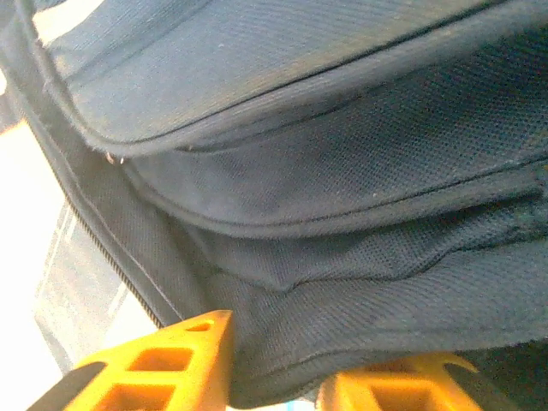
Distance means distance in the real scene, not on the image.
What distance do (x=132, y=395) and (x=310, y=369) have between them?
33 millimetres

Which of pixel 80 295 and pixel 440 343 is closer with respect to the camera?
pixel 440 343

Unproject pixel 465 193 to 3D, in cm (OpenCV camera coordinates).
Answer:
(3.6, -0.2, 6.3)

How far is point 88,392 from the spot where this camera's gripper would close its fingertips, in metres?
0.05

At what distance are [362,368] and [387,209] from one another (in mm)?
32

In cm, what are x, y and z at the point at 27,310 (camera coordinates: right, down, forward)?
(-24.3, 10.7, 33.3)

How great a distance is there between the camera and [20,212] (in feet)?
0.94

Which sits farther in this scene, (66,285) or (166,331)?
(66,285)

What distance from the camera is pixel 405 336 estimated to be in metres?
0.06

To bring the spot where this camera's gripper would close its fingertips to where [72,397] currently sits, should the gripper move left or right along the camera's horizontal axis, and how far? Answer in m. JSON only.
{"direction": "left", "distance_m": 0.033}

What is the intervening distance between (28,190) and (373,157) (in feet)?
0.96

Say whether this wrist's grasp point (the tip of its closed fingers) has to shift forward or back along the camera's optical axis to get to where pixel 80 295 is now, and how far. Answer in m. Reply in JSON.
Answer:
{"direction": "forward", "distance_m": 0.180}

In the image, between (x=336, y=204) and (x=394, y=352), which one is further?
(x=336, y=204)

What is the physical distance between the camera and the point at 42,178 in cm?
25.4

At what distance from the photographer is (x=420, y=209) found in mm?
67

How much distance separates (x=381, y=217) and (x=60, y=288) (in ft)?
1.00

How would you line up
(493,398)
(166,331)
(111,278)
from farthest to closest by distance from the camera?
(111,278)
(166,331)
(493,398)

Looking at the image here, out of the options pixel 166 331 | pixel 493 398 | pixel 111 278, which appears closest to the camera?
pixel 493 398

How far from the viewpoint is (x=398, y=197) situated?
7.0cm

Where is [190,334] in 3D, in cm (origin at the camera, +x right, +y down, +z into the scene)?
(-1.8, 2.9, 7.5)

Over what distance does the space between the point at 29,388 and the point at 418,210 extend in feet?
1.63

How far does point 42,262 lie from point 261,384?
0.30 metres

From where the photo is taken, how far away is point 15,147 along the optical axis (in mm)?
260

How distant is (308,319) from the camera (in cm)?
7.2

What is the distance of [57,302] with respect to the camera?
0.976ft

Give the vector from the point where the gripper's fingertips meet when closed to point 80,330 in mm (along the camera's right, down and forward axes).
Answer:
(-168, 77, 198)

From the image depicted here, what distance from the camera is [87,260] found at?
255 mm
